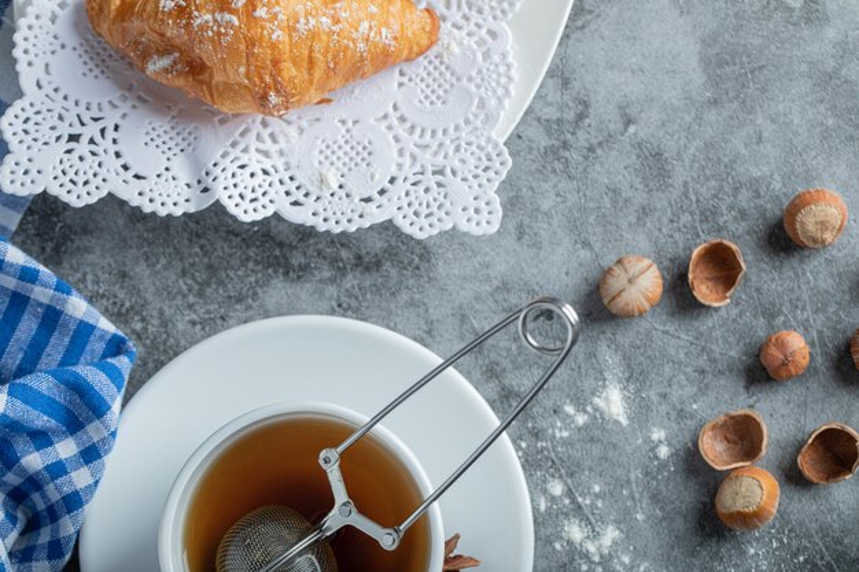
Operator: Please work out how wide the cracked nut shell located at (715,272) is.
Robot: About 0.018 metres
Operator: What would you say the width of the empty nut shell half located at (733,439) is?
Robot: About 0.023 metres
Operator: Measure the cracked nut shell located at (715,272) to the empty nut shell half located at (733,439), straight line.
Robot: About 0.056 metres
